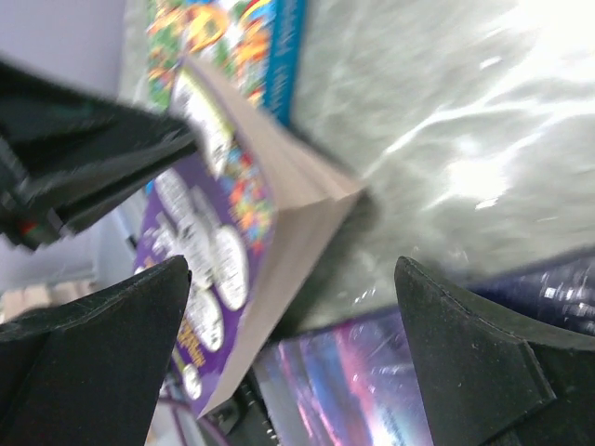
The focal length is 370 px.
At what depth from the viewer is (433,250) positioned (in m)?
0.153

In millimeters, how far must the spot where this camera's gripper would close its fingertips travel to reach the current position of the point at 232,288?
52

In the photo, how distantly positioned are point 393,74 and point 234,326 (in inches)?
5.70

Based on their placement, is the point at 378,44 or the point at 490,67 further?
the point at 378,44

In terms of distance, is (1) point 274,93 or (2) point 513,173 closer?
(2) point 513,173

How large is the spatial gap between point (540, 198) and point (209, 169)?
14.3 centimetres

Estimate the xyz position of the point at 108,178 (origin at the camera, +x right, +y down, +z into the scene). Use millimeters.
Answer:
(-89, -19, 166)

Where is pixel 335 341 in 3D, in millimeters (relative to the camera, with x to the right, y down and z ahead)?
(16, 64, 193)

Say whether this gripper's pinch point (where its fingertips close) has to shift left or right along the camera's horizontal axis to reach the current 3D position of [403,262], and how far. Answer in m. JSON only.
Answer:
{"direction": "right", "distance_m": 0.045}

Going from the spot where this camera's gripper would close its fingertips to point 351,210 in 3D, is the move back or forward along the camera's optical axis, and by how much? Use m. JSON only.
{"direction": "forward", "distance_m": 0.034}

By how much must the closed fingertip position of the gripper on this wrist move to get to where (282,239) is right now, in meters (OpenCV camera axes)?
(-0.004, -0.011, 0.004)

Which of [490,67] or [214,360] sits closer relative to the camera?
[490,67]

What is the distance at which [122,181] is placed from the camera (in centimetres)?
18.2

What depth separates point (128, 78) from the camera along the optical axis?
38.3 cm

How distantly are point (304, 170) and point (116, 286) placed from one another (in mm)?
85

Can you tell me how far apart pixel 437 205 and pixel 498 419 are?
3.56 inches

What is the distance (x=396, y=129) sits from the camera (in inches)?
6.22

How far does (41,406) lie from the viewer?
0.068 m

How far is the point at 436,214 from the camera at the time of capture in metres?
0.150

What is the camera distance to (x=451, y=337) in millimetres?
95

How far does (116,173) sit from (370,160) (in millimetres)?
117

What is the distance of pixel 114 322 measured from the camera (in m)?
0.093

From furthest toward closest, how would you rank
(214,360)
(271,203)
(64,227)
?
(214,360) > (64,227) > (271,203)

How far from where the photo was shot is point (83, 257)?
609 mm

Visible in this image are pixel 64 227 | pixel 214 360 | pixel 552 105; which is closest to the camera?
pixel 552 105

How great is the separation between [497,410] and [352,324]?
11.4 cm

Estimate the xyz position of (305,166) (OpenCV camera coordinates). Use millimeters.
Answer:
(0, -24, 159)
